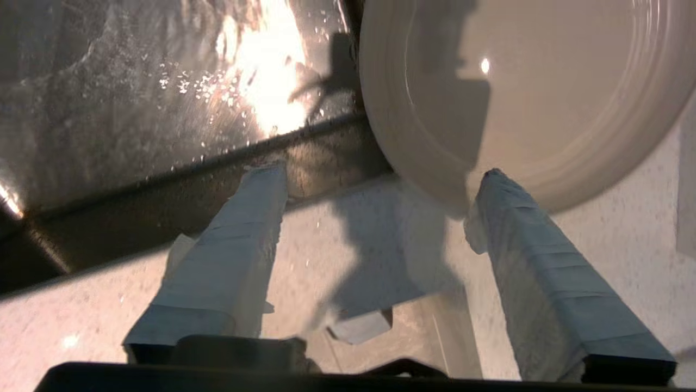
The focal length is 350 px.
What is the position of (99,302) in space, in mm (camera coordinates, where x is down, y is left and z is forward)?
(77, 181, 251)

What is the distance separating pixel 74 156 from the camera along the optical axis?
420mm

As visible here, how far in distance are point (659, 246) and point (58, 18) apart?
1.999 feet

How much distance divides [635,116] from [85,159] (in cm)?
54.2

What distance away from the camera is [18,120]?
1.320 ft

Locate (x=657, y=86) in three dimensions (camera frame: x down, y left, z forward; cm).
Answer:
(-6.7, -18.6, 20.9)

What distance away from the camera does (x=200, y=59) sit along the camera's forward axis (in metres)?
0.40

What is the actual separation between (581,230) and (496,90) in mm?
129

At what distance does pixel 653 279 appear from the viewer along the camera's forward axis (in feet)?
0.89

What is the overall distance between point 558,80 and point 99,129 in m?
0.47

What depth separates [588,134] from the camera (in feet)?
0.75

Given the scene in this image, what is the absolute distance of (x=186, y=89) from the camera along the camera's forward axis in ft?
1.33

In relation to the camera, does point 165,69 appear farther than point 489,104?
Yes

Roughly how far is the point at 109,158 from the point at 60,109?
73 millimetres

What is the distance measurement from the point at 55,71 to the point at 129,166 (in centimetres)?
12.6

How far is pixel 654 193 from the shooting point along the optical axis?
0.832 ft

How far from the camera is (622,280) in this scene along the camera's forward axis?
0.27m

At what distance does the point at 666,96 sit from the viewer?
0.676 feet

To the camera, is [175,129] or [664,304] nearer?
[664,304]

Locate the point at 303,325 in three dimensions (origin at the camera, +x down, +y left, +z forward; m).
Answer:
(0.100, 0.036, 0.271)

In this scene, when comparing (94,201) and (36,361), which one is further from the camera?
(94,201)
